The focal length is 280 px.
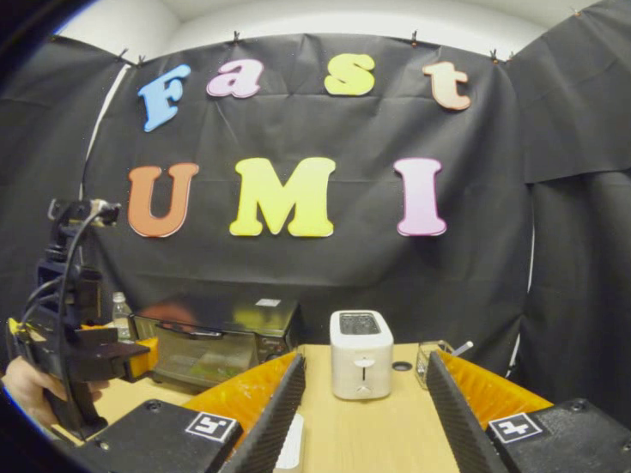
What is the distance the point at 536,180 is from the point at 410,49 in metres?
0.85

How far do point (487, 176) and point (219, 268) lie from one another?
1.03 m

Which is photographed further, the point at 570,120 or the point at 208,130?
the point at 208,130

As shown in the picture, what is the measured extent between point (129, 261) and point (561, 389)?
1671 millimetres

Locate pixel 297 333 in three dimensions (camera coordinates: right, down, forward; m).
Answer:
(-0.046, 0.246, 0.584)

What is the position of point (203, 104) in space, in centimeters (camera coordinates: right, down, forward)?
(-48.1, -60.7, 93.0)

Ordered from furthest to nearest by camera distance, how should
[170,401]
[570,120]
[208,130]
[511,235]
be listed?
[208,130], [511,235], [570,120], [170,401]

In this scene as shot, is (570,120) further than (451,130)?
No

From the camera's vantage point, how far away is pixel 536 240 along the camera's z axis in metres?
0.74

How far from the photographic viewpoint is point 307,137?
92.4 cm

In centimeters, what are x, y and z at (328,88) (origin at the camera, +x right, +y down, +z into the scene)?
(2.6, -64.9, 92.1)

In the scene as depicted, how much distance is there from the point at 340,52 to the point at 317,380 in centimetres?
133.0

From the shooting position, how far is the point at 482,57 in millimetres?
849

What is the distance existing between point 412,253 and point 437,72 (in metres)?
0.87

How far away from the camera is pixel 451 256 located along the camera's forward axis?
2.767 feet

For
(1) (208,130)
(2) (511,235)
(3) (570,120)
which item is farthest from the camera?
(1) (208,130)

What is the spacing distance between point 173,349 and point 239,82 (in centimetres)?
108.1

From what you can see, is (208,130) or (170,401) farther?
(208,130)

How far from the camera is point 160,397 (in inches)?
16.11

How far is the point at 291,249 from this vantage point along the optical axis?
89.9 cm

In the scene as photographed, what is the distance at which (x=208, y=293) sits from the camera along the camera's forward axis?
0.91 m

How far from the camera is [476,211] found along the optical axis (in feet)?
2.77

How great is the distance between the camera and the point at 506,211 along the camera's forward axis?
808 millimetres
